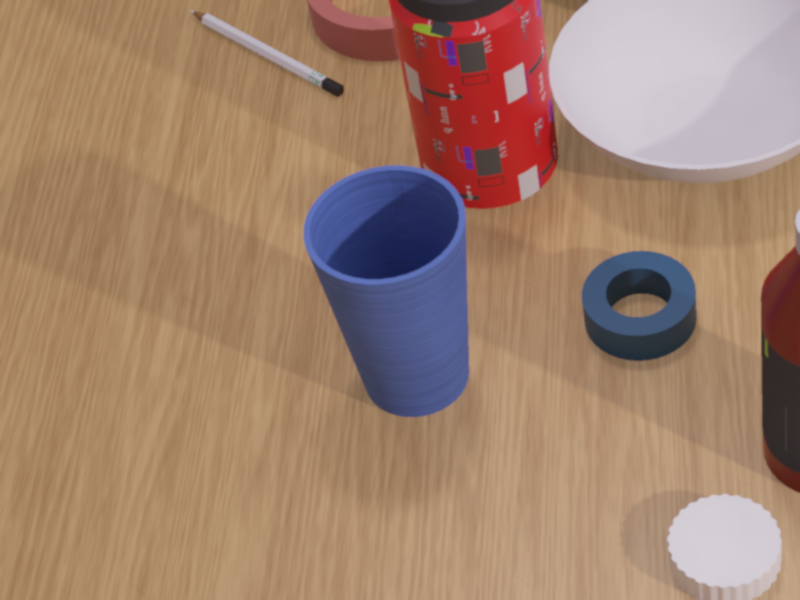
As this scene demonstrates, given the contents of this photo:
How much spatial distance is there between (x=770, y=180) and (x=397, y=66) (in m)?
0.231

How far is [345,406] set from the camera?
0.973m

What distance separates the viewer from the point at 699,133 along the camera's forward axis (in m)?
1.058

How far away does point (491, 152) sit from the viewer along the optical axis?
3.316ft

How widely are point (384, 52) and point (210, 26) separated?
4.48 inches

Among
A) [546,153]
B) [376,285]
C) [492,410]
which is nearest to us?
[376,285]

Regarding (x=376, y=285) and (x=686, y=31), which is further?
(x=686, y=31)

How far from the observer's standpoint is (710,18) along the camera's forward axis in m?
1.094

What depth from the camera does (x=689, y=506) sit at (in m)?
0.887

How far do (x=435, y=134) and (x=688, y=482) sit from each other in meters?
0.227

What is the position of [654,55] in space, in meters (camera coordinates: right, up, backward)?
(0.141, 0.135, -1.094)

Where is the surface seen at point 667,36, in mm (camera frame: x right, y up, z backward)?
(148, 146, -1096)

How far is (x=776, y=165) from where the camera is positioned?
1002 mm

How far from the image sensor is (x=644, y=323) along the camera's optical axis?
0.956 meters

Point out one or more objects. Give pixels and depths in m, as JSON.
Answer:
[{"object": "bowl", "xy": [683, 84], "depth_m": 1.085}]

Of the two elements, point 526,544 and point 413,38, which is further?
point 413,38

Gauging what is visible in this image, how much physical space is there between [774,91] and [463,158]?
0.183 meters

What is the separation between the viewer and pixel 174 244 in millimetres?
1065
